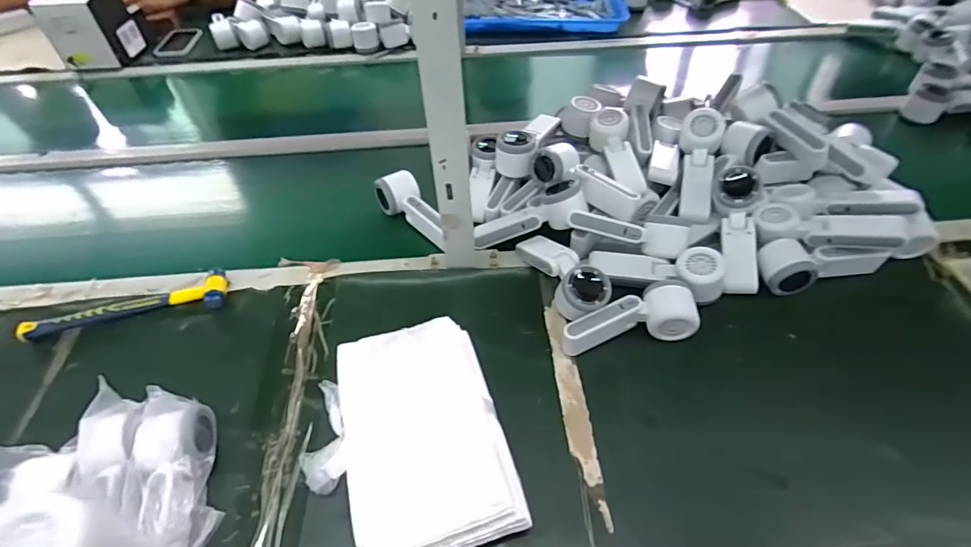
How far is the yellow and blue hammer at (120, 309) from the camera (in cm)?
64.1
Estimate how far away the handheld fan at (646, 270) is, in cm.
63.6
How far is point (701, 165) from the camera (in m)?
0.670
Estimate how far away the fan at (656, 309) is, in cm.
58.6
